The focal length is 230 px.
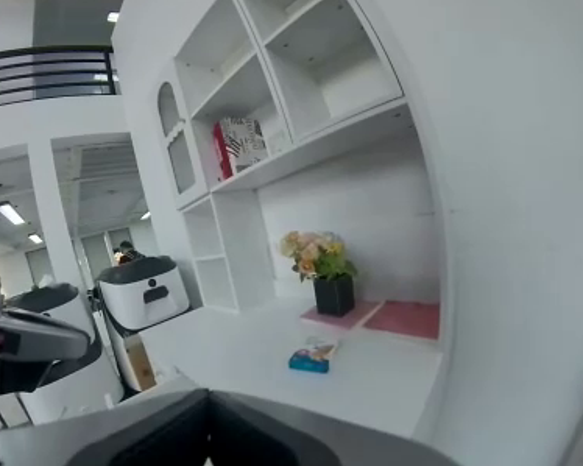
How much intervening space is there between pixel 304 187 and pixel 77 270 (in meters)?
1.868

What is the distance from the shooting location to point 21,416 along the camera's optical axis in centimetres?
79.9

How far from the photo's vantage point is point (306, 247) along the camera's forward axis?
0.610 m

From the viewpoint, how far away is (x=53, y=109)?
138.1 cm

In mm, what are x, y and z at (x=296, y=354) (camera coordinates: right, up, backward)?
(24, -280, -515)

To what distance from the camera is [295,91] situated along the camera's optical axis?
675 mm

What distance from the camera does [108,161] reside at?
240.2 centimetres

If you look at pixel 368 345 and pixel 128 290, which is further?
pixel 128 290

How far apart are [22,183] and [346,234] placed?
374.7cm

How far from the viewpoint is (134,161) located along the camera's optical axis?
276.8 centimetres

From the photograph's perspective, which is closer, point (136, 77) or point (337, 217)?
point (337, 217)

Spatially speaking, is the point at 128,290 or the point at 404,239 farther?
the point at 128,290

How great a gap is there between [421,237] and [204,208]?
2.840 ft

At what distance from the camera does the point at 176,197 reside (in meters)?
1.036

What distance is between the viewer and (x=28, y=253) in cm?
288.2

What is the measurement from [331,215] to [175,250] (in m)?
1.350

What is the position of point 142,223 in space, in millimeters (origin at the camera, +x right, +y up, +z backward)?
(-2855, 283, -4035)

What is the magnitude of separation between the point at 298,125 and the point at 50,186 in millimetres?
2063

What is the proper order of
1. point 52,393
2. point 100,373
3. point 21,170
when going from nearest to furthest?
point 52,393 → point 100,373 → point 21,170

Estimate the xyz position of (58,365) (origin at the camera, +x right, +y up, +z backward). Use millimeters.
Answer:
(-1166, -655, -692)

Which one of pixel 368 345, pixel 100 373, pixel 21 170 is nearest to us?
pixel 368 345

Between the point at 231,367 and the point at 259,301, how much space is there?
47.3cm

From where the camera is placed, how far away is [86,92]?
1.793m
